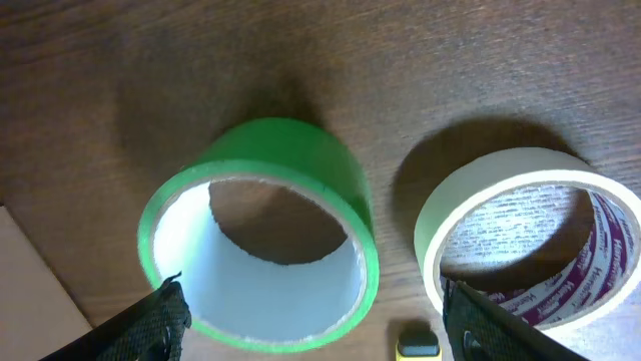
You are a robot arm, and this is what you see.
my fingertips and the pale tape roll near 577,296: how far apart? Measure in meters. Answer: 0.140 m
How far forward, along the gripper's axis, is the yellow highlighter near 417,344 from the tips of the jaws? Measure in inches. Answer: 2.4 in
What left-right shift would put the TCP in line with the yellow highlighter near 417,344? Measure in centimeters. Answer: 5.8 cm right
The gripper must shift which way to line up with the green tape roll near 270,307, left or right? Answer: left
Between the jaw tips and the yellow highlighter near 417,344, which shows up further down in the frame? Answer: the yellow highlighter near 417,344
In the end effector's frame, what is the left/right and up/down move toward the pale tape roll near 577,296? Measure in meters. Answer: 0.124 m right and 0.044 m down
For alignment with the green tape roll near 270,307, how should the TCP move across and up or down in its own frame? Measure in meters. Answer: 0.023 m left and 0.050 m down
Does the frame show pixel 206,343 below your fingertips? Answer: yes
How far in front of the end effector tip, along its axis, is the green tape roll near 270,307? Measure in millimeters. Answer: 44 mm
